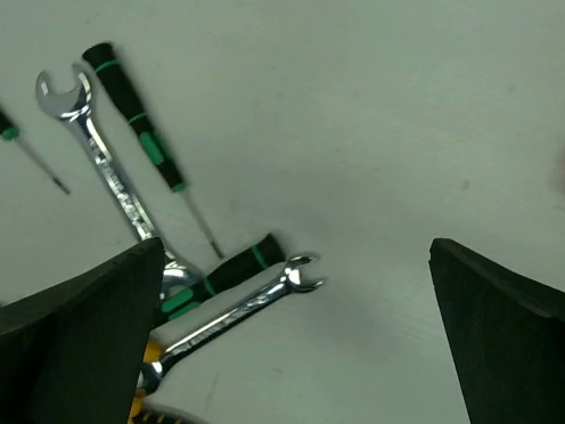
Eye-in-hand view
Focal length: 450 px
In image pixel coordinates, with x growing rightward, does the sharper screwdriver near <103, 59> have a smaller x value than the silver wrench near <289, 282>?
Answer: yes
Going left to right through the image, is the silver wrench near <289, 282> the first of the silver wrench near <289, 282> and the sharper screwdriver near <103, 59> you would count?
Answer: no
